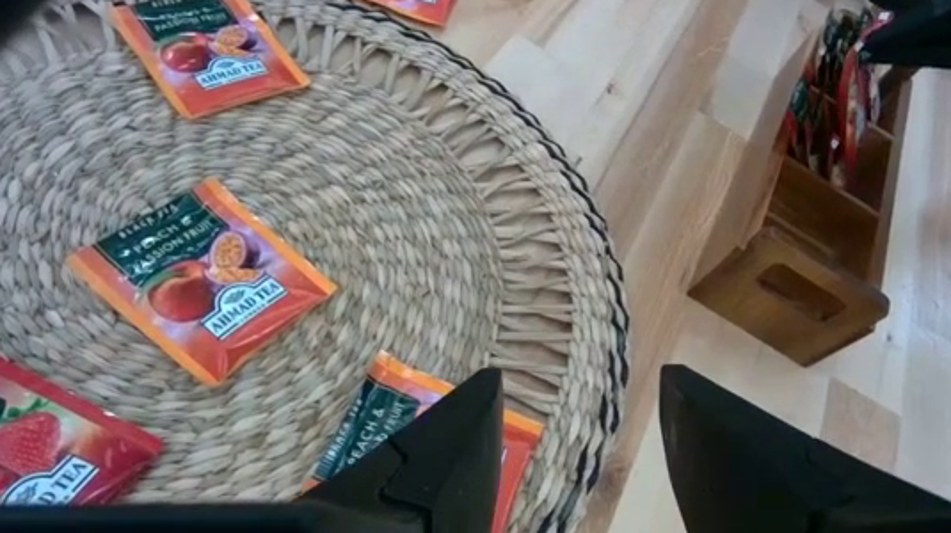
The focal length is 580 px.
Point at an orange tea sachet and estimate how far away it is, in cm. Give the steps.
Pixel: (196, 270)
Opposite edges: (148, 335), (253, 217)
Span in the image = sqrt((253 - 148)^2 + (335 - 217)^2) = 158 px
Real span: about 6.4 cm
Distance from the camera = focal length * real span / span in the image = 580 * 6.4 / 158 = 23.5 cm
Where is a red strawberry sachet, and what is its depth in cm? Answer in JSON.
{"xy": [50, 452], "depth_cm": 18.7}
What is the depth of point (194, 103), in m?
0.268
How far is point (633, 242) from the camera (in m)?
0.322
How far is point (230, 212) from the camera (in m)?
0.247
